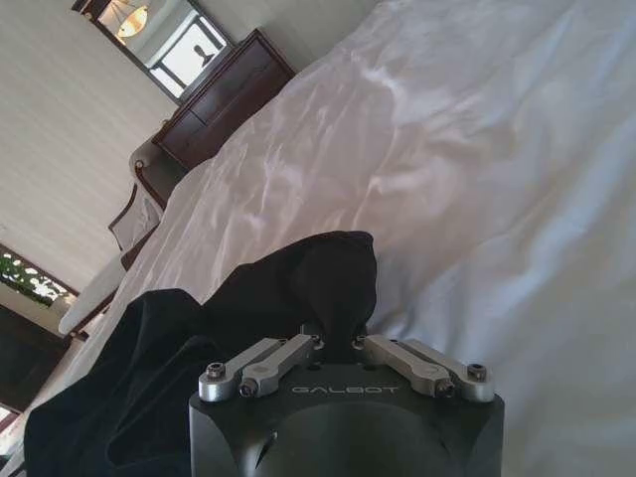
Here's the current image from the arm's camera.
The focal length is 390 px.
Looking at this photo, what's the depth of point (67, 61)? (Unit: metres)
3.081 m.
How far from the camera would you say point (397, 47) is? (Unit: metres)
0.709 m.
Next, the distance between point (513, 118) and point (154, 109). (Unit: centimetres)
350.2 cm.
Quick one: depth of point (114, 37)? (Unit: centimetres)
297.4 cm.
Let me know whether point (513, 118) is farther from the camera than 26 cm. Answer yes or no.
Yes.
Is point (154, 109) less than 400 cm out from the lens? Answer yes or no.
Yes.
